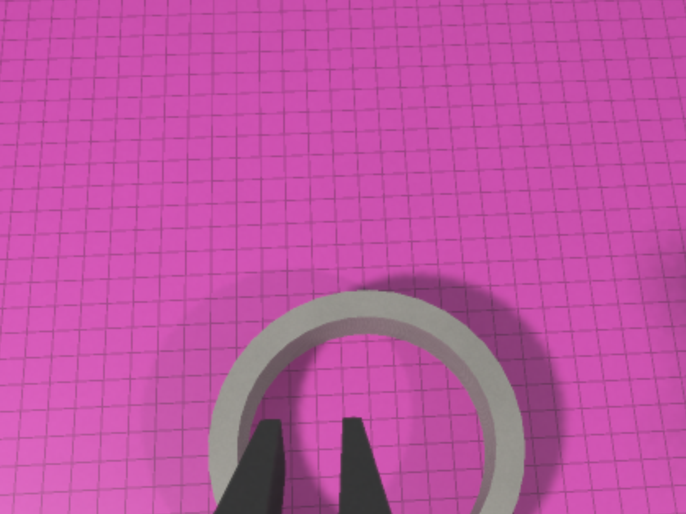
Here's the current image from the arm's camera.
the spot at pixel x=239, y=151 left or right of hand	left
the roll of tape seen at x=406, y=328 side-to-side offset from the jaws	right by 0.020 meters
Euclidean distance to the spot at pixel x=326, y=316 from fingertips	0.130 meters
